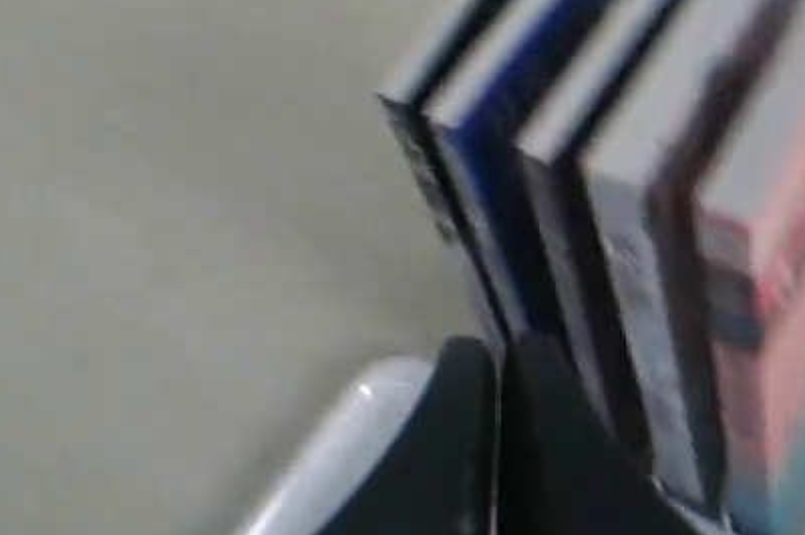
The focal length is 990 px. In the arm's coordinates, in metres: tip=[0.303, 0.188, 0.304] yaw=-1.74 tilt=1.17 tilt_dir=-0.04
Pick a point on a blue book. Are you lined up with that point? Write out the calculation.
Blue book: pixel (481, 105)
Where the gripper would land if lowered vertically: below the image
Error right in the image ≈ -0.036 m
Error up in the image ≈ 0.179 m
Image right, in the arm's axes = (cos(yaw), sin(yaw)) = (cos(-1.74), sin(-1.74)) = (-0.168, -0.986)
Image up, in the arm's axes = (-sin(yaw), cos(yaw)) = (0.986, -0.168)
Move = error right × image right + error up × image up = -0.036 × (-0.168, -0.986) + 0.179 × (0.986, -0.168) = (0.183, 0.005) m
Target = tip + move = (0.303, 0.188) + (0.183, 0.005) = (0.486, 0.193) m
Length of the move = √(0.183² + 0.005²) = 0.183 m
Lined up (within 0.02 m)? 0.183 ≥ 0.02, so no
